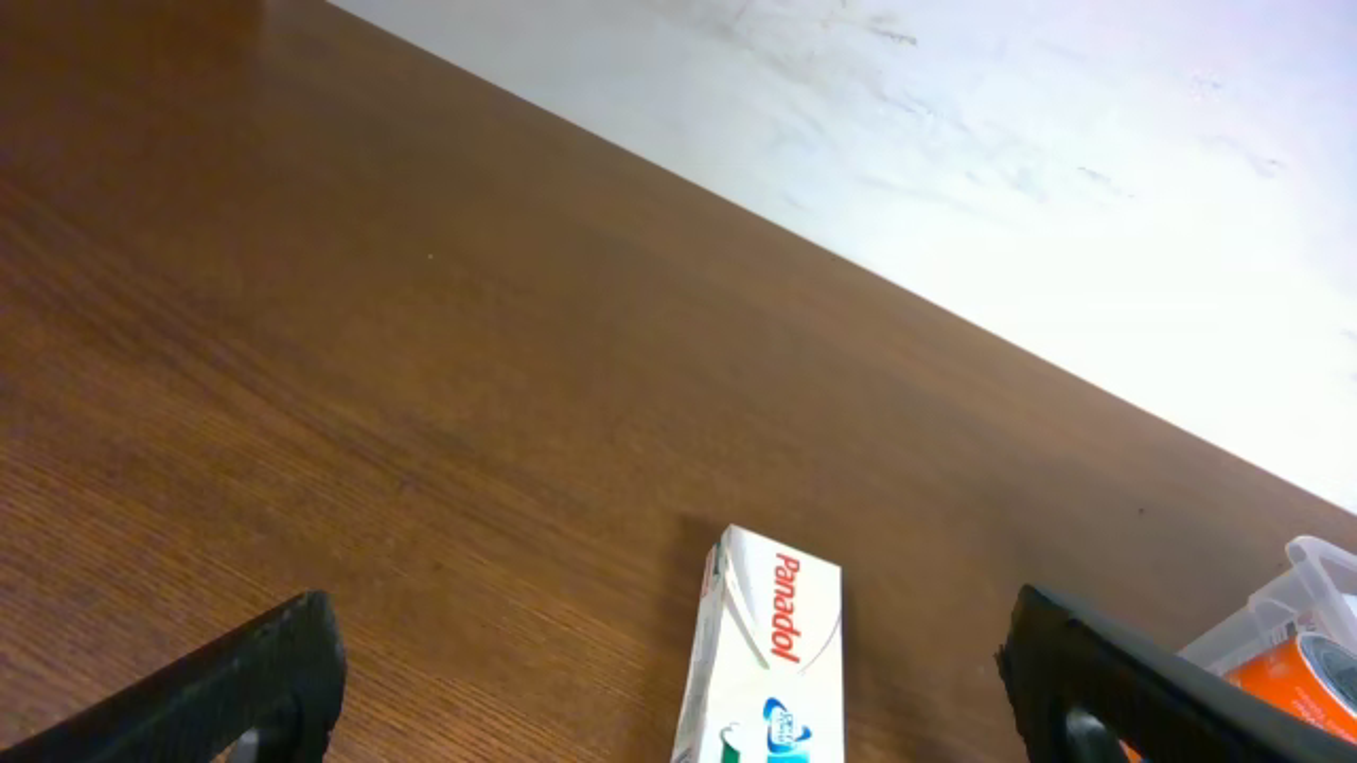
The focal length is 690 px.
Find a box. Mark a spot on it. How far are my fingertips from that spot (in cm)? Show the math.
Where the fingertips would meet: pixel (674, 626), depth: about 9.5 cm
Box: pixel (760, 717), depth: about 22.2 cm
Ahead = object depth - fingertip depth = 22.2 - 9.5 = 12.7 cm
Right of the fingertips: about 2.7 cm
Down from the fingertips: about 7.5 cm
Distance = sqrt(ahead^2 + right^2 + down^2) = sqrt(12.7^2 + 2.7^2 + 7.5^2) = 15.0 cm
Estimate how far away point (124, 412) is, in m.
0.25
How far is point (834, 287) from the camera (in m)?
0.55
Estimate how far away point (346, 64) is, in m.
0.54
